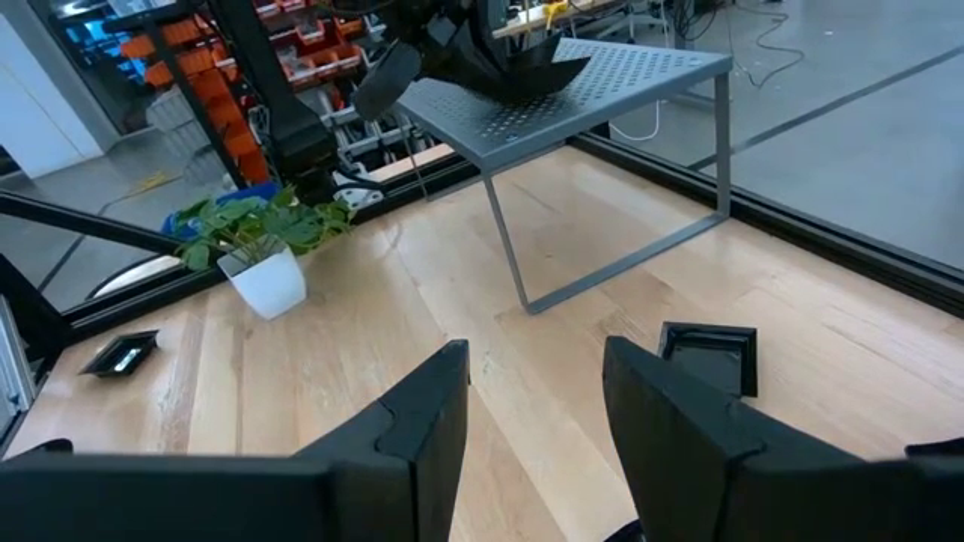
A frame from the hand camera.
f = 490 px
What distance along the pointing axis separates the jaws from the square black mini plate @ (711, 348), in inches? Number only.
8.2

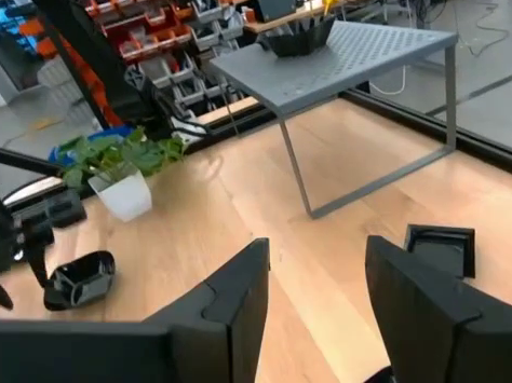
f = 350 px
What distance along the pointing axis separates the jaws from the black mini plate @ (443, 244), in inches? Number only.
8.2

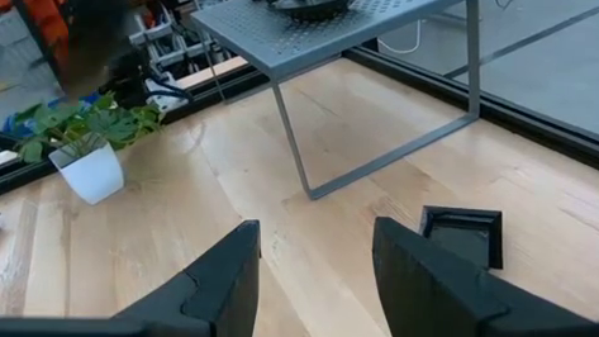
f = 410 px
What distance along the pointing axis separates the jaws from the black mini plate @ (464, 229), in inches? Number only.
8.1

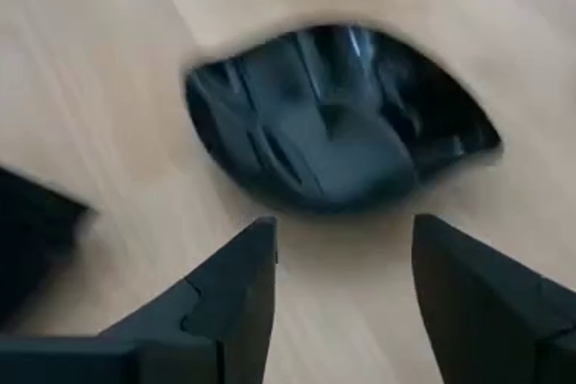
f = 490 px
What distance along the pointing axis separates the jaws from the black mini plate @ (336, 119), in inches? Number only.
2.3

